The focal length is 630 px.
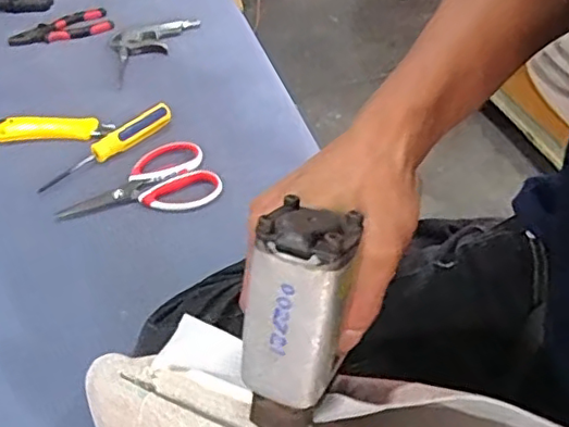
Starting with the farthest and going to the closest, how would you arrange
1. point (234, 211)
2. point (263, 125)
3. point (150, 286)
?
point (263, 125) → point (234, 211) → point (150, 286)

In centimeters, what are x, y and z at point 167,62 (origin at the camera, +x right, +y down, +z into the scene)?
(-17.1, -21.7, 88.6)

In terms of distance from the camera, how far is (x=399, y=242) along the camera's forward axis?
323 mm

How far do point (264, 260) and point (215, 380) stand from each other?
117mm

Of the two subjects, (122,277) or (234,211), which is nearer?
(122,277)

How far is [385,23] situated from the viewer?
233.8cm

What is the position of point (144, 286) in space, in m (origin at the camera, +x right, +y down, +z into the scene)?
(-0.146, 0.075, 0.630)

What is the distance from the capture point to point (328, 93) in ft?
6.780

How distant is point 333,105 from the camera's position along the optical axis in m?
2.018

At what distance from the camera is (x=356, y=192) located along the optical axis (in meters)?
0.323

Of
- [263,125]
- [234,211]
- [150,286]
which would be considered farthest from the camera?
[263,125]

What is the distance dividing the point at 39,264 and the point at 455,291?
0.408 metres

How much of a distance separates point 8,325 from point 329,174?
1.348ft

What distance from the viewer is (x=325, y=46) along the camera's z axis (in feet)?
7.335

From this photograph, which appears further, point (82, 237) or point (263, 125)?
point (263, 125)

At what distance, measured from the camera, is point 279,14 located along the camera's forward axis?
2.401 m

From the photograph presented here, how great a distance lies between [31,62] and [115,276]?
0.412 m

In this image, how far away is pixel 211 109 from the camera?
2.701 feet

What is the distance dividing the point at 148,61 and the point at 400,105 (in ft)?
2.023

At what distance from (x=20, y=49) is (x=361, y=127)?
27.75 inches

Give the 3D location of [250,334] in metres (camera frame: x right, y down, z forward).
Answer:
(-0.017, 0.057, 0.297)

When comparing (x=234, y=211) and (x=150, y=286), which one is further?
(x=234, y=211)

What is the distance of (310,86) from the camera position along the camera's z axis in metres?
2.102
